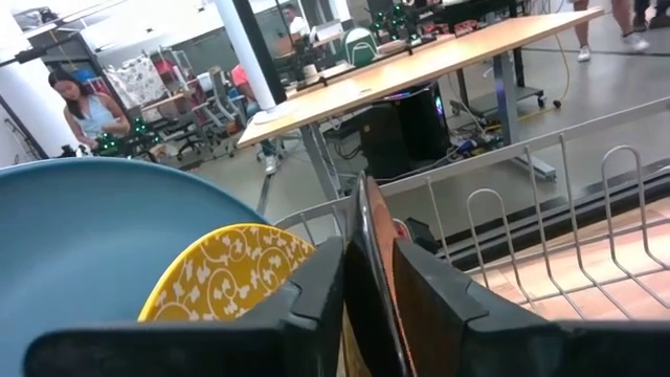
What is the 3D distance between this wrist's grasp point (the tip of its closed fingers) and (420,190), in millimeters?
2221

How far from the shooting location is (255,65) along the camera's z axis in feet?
5.91

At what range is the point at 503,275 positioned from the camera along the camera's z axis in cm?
33.5

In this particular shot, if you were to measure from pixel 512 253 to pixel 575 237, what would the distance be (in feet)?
0.19

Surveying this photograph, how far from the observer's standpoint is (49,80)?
9.328ft

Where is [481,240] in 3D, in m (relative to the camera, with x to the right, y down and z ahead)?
(0.157, 0.053, 0.371)

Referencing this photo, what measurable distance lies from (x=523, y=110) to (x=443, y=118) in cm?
77.1

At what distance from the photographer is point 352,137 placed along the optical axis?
2217mm

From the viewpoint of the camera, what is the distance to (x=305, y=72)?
8.684ft

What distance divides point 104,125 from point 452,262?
341.9 centimetres

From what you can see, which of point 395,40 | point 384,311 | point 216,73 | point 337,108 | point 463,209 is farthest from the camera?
point 216,73

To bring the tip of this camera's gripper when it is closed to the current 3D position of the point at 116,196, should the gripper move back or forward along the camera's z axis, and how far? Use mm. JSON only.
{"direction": "forward", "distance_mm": 63}

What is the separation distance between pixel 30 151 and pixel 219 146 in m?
2.08

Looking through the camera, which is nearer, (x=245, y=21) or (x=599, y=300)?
(x=599, y=300)

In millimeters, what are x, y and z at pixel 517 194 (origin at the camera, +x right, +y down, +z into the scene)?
(996, 14, 1869)

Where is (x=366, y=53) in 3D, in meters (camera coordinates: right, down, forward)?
(0.195, -0.929, 2.279)

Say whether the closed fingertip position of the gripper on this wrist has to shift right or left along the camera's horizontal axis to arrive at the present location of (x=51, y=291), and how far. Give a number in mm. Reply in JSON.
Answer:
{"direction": "left", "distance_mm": 120}

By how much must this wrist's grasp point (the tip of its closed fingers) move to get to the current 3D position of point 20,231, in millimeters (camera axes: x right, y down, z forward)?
(-135, -3, 23)

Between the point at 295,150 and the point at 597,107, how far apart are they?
108.21 inches

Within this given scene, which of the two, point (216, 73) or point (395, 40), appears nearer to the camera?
point (395, 40)

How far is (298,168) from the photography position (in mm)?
3427

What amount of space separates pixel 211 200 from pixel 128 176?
4.8 centimetres

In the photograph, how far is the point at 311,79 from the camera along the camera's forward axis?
2.50 m

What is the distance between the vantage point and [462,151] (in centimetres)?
245.4

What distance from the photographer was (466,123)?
2.84 meters

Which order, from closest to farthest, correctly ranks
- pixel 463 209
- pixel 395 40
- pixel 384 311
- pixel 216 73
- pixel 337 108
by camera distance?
1. pixel 384 311
2. pixel 337 108
3. pixel 463 209
4. pixel 395 40
5. pixel 216 73

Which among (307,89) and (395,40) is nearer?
(307,89)
